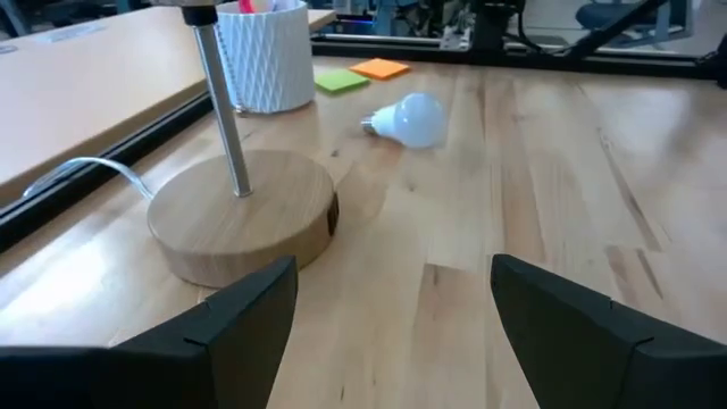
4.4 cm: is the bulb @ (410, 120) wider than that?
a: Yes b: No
a
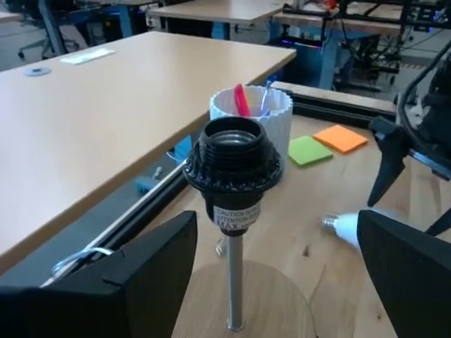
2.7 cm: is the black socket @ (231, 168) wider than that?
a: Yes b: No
a
